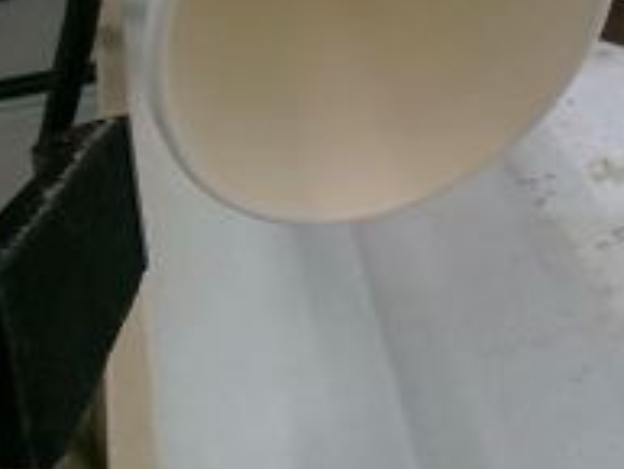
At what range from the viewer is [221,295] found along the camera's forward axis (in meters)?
0.240

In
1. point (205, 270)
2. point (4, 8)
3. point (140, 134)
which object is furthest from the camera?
point (4, 8)

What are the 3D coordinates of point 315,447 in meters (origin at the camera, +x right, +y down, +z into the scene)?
(0.001, 0.059, 0.199)

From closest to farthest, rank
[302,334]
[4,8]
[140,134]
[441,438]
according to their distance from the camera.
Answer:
[441,438] < [302,334] < [140,134] < [4,8]

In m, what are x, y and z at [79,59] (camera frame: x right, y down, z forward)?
(-0.137, -0.104, 0.415)

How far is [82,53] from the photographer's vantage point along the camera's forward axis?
41.0 cm

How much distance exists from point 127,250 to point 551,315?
15.4cm

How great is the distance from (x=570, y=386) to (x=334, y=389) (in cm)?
6.8

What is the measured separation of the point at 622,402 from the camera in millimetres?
194

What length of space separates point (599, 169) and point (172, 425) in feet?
0.568

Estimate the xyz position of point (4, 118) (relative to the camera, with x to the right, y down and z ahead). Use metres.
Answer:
(-0.640, -0.245, 1.476)

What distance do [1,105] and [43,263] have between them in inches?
62.81

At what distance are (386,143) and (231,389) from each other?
4.35 inches

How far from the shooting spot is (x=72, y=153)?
93 mm

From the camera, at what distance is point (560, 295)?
22.1 centimetres

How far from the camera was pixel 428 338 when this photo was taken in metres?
0.217

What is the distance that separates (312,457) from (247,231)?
9.1 cm

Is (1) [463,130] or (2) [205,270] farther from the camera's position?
(2) [205,270]

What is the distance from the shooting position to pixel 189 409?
21.3 centimetres

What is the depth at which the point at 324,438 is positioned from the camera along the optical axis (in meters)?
0.200

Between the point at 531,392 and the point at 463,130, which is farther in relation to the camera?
the point at 531,392

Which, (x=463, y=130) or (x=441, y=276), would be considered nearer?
(x=463, y=130)

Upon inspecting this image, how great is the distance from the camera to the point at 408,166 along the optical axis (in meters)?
0.131
